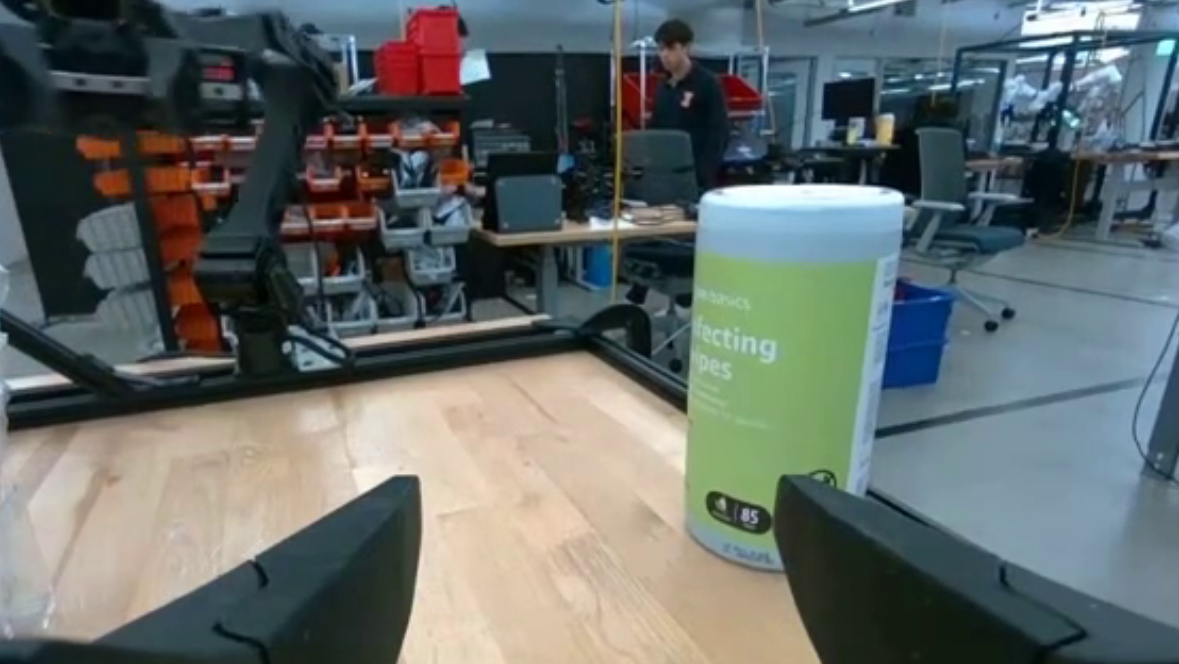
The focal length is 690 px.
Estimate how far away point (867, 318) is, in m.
0.352
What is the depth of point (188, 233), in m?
2.519
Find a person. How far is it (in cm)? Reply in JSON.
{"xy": [684, 84], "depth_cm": 332.5}
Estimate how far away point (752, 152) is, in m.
3.636
